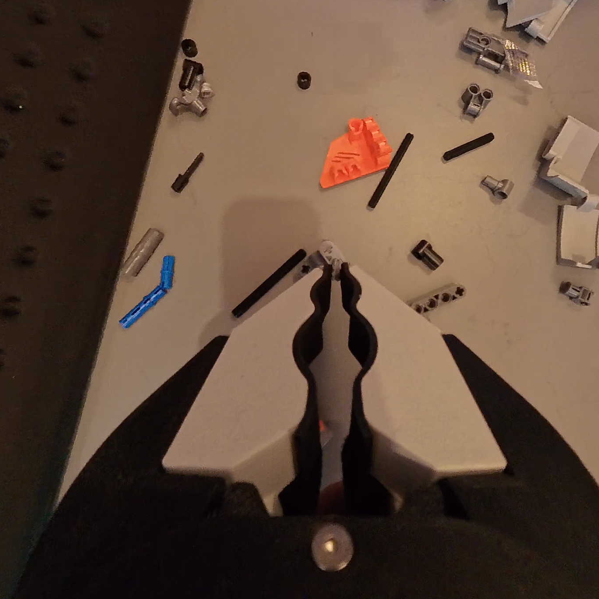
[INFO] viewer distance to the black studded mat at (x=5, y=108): 17.0 cm.
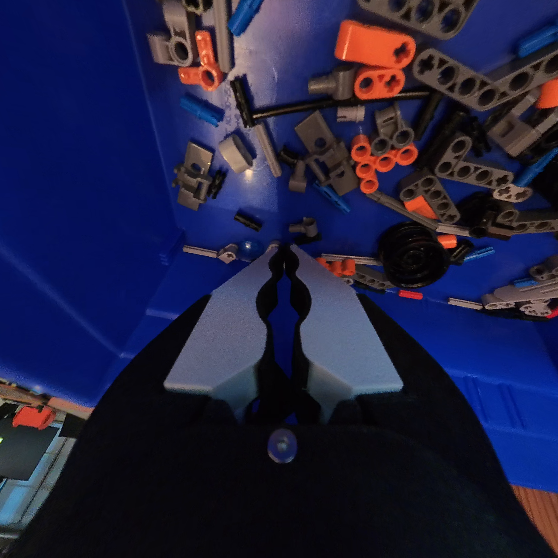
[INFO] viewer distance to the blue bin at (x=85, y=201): 8.7 cm.
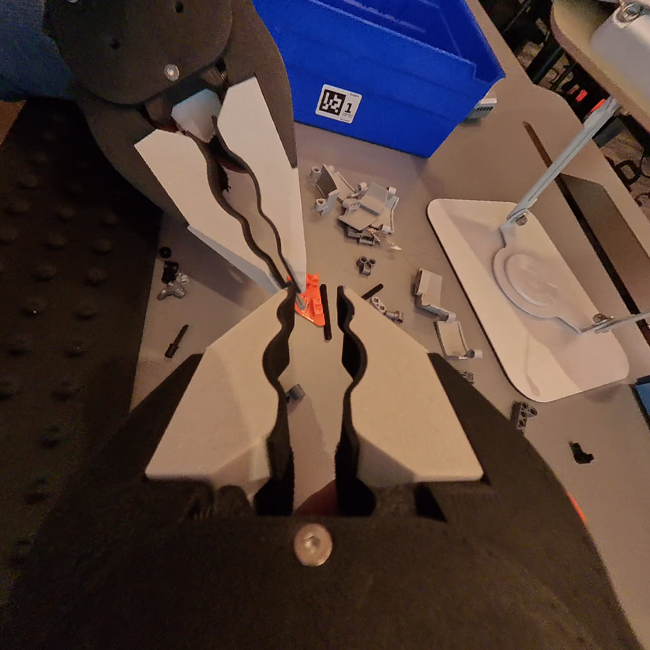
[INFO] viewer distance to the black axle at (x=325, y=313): 24.3 cm.
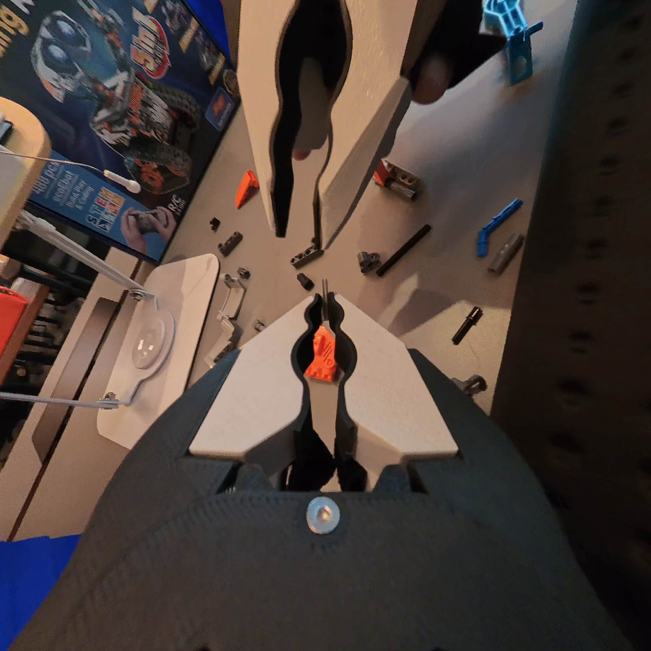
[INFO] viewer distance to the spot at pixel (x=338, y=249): 22.6 cm.
